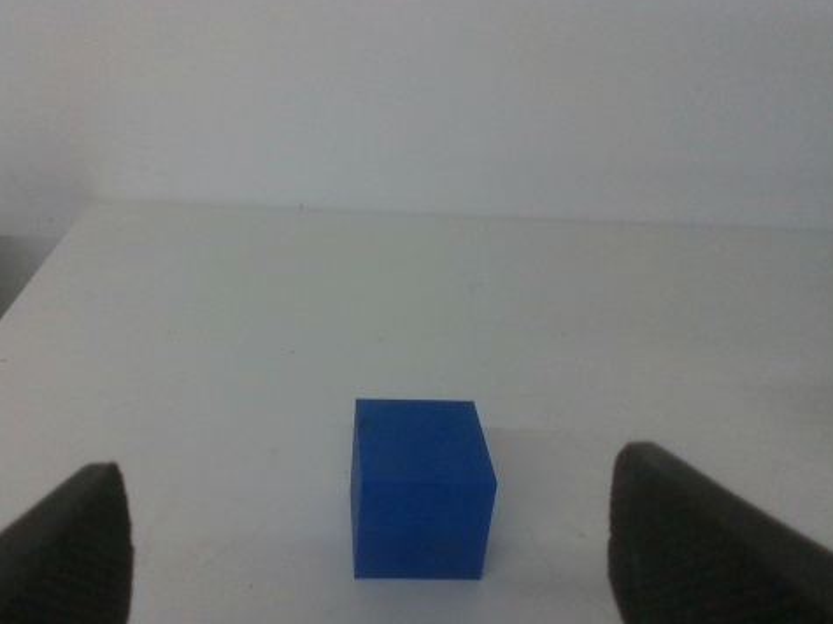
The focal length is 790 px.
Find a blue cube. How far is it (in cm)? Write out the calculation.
Pixel: (423, 474)
Edges: (423, 402), (423, 577)
Size in pixels = 577 - 402 = 175 px
Real size ≈ 6.8 cm
Depth = focal length * real size / size in pixels = 790 * 6.8 / 175 = 30.7 cm
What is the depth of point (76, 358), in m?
0.447
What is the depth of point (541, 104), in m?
0.596
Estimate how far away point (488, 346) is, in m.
0.472
